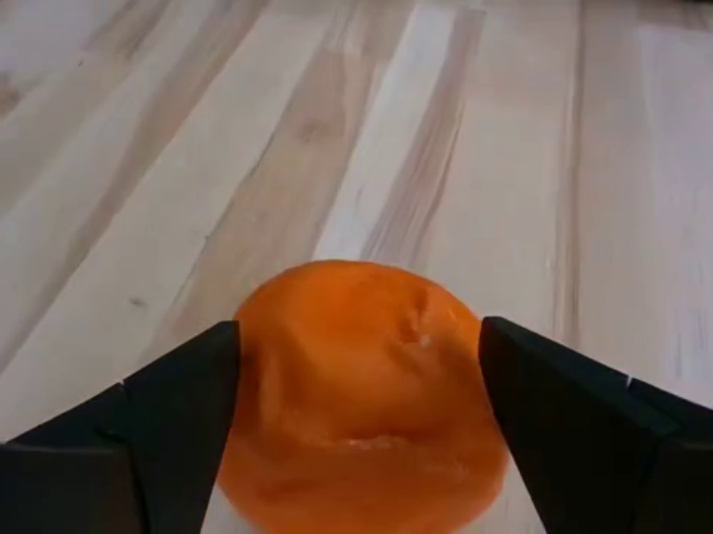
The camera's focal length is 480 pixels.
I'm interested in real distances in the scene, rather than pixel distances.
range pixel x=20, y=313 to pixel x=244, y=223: 90 millimeters.
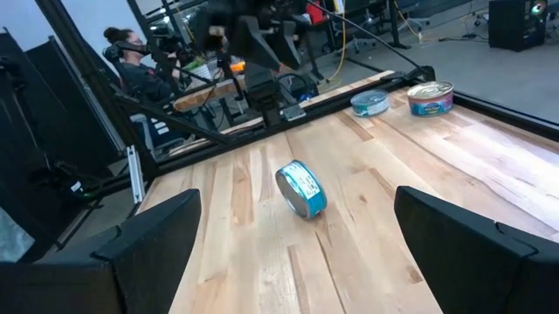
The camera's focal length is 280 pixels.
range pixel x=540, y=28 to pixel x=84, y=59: 3761 millimeters.
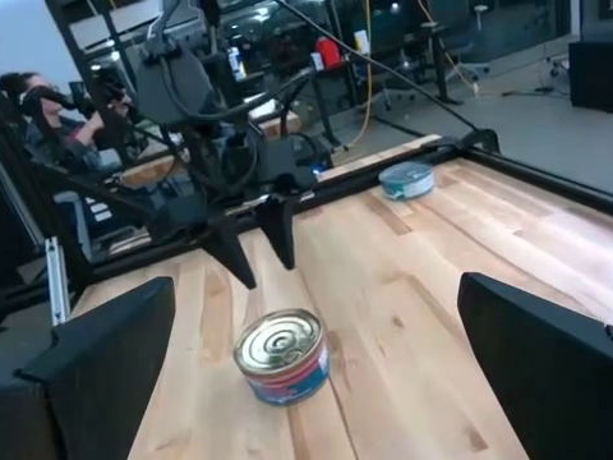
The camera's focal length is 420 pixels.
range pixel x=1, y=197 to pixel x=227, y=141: 4181 millimeters.
